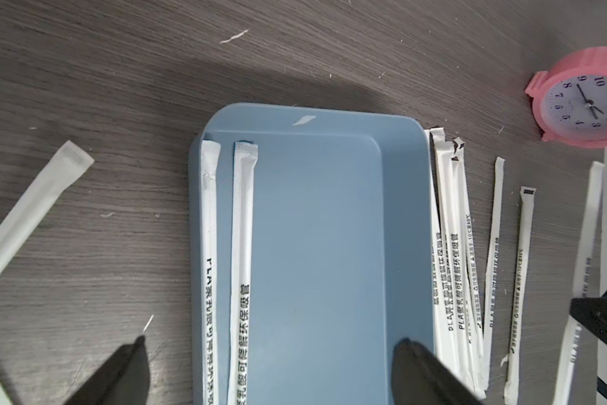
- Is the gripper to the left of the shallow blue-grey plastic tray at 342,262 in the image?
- yes
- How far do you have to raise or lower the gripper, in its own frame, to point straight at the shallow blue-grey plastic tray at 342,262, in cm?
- down: 8.8 cm
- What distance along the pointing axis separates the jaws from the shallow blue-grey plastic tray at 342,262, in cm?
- about 14.4 cm
